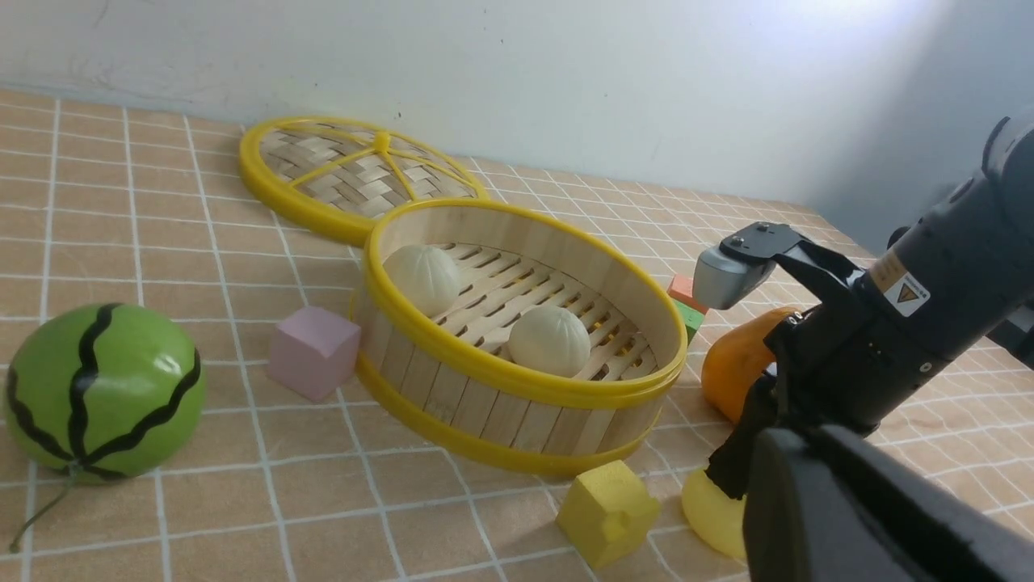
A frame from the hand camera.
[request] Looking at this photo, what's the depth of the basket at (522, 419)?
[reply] 402 mm
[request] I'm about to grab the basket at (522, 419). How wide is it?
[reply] 192 mm
